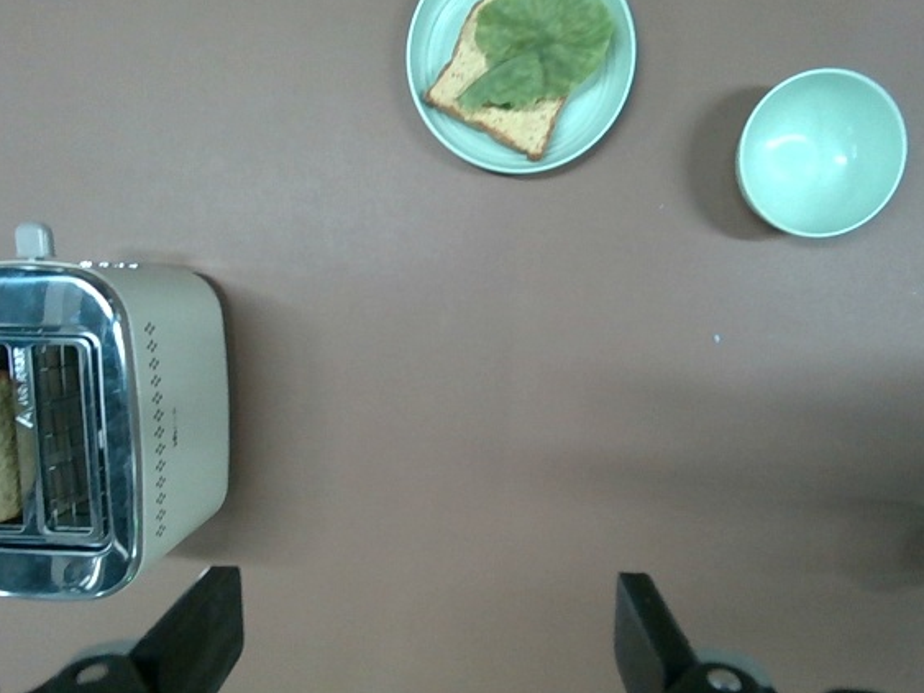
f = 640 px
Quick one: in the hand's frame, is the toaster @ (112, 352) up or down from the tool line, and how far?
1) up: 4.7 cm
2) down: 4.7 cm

1

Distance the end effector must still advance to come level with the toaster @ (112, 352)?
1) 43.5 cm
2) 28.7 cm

2

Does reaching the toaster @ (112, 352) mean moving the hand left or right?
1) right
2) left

2

